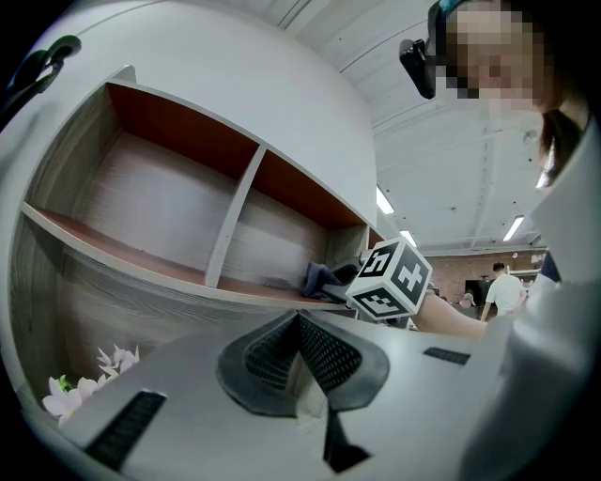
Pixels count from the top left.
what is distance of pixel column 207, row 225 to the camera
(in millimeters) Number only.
251
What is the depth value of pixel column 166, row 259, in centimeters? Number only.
20.2
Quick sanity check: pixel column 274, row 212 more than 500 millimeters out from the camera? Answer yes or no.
No.
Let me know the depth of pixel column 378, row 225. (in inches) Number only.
112.3
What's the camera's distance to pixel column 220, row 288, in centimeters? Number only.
14.5
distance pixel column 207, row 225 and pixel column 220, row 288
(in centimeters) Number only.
16.3
